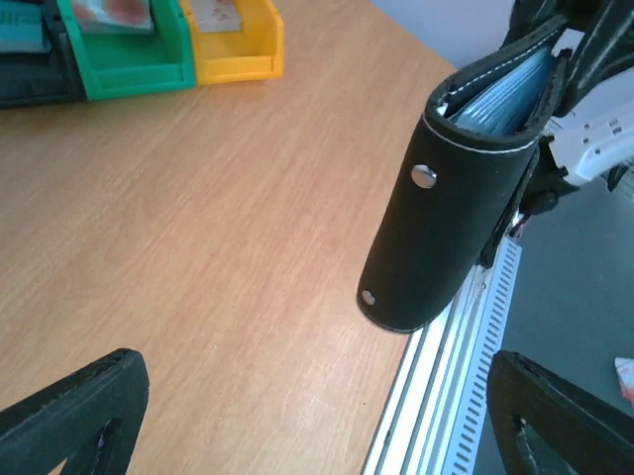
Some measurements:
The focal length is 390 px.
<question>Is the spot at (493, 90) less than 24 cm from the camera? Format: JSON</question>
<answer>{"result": true}</answer>
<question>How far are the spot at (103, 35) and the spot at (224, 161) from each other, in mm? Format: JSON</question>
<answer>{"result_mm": 215}</answer>
